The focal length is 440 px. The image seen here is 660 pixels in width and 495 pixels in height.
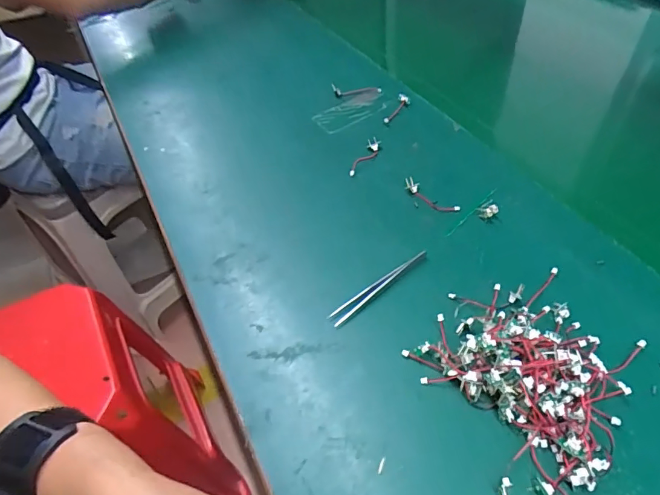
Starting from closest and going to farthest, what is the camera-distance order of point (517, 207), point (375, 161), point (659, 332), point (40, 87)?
1. point (659, 332)
2. point (517, 207)
3. point (375, 161)
4. point (40, 87)

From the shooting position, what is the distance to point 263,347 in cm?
34.5

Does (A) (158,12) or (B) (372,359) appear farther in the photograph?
(A) (158,12)

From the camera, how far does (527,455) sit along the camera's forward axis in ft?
0.863

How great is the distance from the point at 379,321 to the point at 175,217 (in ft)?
0.823

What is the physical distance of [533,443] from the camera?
269 mm

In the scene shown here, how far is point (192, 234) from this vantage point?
450 mm

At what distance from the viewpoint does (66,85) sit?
3.622ft

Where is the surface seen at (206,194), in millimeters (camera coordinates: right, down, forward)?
(-132, -57, 490)

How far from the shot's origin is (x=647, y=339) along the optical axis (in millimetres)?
309

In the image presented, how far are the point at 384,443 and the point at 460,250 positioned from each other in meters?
0.189

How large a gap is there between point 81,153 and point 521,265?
0.972 meters

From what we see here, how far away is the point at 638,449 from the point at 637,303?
12.1 centimetres

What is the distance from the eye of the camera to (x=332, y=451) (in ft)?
0.932

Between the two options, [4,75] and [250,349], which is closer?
[250,349]

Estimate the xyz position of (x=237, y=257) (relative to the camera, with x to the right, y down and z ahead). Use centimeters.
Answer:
(-8.5, 1.0, 41.8)

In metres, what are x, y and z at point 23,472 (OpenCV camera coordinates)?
(-0.159, 0.118, 0.235)

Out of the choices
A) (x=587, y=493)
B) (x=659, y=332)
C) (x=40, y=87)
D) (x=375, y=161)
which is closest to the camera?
(x=587, y=493)

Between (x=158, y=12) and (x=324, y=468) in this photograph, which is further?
(x=158, y=12)

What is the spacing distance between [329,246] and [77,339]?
0.638m

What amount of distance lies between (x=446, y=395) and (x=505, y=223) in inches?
7.37

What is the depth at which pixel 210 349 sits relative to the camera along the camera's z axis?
1.142ft

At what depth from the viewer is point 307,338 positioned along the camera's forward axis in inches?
13.61
